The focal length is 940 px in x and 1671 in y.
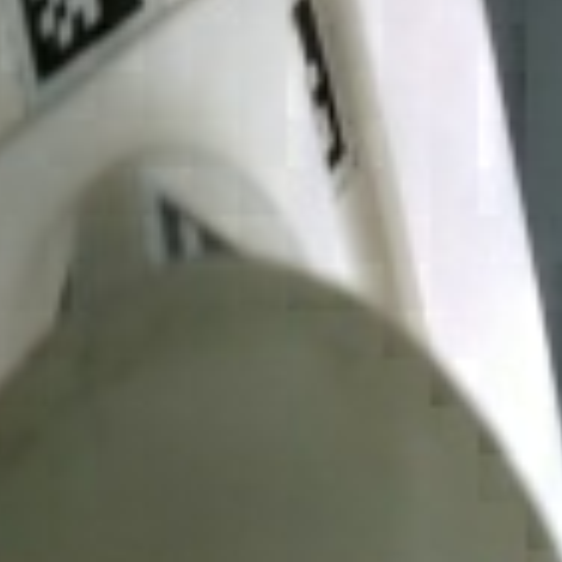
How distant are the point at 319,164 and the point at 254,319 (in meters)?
0.066

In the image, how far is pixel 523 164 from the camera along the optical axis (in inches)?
8.18

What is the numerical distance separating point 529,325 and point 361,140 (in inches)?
1.43

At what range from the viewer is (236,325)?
0.067 m

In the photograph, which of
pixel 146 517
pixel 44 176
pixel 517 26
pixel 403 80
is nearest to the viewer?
pixel 146 517

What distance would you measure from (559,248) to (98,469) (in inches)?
6.60

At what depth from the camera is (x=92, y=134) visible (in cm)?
12.4

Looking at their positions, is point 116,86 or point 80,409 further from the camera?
point 116,86

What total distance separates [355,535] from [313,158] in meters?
0.069

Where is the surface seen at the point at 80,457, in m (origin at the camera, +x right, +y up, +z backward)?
(-0.013, -0.007, -0.063)

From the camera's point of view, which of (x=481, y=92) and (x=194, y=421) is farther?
(x=481, y=92)

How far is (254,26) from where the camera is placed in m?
0.126

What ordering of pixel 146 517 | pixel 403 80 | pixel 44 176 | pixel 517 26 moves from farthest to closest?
1. pixel 517 26
2. pixel 403 80
3. pixel 44 176
4. pixel 146 517

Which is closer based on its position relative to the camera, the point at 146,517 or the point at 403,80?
the point at 146,517

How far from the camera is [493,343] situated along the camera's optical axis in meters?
0.179

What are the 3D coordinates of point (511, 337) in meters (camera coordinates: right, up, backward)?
(0.042, -0.006, -0.179)

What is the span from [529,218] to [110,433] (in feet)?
0.531

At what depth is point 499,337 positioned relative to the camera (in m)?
0.179

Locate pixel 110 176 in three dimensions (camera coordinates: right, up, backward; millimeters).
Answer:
(-23, 8, -124)

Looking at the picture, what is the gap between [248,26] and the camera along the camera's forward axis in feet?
0.414

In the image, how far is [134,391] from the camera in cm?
6.4

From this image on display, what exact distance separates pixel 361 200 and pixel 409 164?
0.023 m

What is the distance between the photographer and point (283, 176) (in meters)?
0.131
